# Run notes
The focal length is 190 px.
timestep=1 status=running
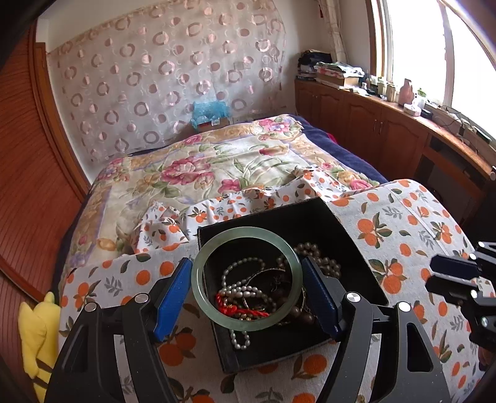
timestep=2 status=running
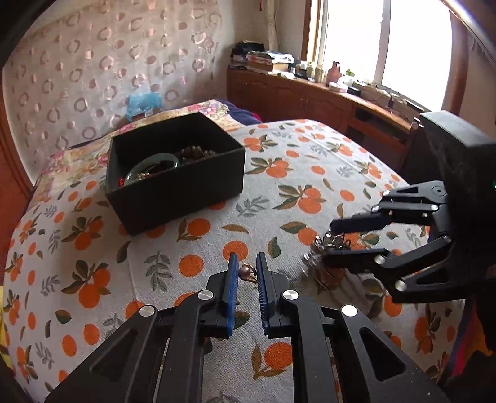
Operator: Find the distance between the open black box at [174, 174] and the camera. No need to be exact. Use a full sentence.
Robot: Looking through the camera, the open black box at [174, 174] is about 14 cm away.
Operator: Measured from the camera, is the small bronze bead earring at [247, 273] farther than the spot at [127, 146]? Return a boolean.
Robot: False
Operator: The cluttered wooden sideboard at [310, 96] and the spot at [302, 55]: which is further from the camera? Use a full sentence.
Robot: Between the spot at [302, 55] and the cluttered wooden sideboard at [310, 96], the one that lies farther from the camera is the spot at [302, 55].
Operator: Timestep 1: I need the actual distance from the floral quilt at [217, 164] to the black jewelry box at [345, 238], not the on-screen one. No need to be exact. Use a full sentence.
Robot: The floral quilt at [217, 164] and the black jewelry box at [345, 238] are 83 cm apart.
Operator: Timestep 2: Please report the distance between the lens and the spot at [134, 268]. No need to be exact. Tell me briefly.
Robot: The spot at [134, 268] is at a depth of 14 cm.
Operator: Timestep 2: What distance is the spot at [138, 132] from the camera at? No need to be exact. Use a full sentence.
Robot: The spot at [138, 132] has a depth from the camera of 20 cm.
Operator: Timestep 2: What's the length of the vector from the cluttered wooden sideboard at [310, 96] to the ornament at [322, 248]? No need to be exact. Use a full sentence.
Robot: The distance separating the cluttered wooden sideboard at [310, 96] and the ornament at [322, 248] is roughly 144 cm.
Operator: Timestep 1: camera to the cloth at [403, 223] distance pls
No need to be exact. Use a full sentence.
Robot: The estimated depth of the cloth at [403, 223] from the camera is 21 cm.
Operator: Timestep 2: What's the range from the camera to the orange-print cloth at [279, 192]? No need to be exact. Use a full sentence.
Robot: Seen from the camera, the orange-print cloth at [279, 192] lies at a depth of 21 cm.
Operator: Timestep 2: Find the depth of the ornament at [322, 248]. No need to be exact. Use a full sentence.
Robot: From the lens, the ornament at [322, 248] is about 15 cm away.
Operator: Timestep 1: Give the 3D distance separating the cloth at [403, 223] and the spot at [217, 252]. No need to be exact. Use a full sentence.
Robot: Measured point to point, the cloth at [403, 223] and the spot at [217, 252] are 26 cm apart.
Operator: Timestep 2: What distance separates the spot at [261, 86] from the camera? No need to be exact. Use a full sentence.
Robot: Looking through the camera, the spot at [261, 86] is about 153 cm away.
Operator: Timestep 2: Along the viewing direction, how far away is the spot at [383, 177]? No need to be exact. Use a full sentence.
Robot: Looking through the camera, the spot at [383, 177] is about 27 cm away.
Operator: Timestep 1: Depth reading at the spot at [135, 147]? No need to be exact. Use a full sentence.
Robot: In camera coordinates, the spot at [135, 147] has a depth of 164 cm.
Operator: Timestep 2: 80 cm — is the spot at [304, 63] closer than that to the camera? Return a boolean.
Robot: False
